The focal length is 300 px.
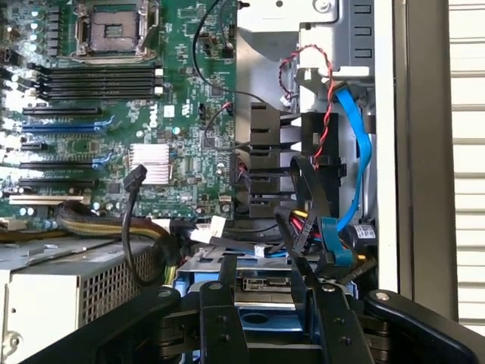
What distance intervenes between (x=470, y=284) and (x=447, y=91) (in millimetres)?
268

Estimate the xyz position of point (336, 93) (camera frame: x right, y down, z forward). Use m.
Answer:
(0.065, -0.063, 0.204)

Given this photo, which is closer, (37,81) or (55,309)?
(55,309)

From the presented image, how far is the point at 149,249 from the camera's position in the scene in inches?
12.11

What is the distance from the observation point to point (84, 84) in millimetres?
341

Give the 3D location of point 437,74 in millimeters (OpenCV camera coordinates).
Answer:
(117, -66, 176)

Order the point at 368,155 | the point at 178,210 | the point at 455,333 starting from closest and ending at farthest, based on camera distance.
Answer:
1. the point at 455,333
2. the point at 368,155
3. the point at 178,210

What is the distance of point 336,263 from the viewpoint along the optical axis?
14.1 centimetres

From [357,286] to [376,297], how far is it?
0.291ft

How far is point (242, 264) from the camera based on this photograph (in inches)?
8.43

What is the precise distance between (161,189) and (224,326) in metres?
0.268

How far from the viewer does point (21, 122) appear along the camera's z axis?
34.6cm

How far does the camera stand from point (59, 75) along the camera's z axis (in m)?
0.344

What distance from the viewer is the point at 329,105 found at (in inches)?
7.23

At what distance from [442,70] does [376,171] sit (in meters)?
0.073

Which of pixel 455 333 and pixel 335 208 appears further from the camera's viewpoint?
pixel 335 208

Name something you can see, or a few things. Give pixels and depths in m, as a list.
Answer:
- blue ribbon (365, 150): 0.180 m

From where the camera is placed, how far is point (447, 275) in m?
0.169
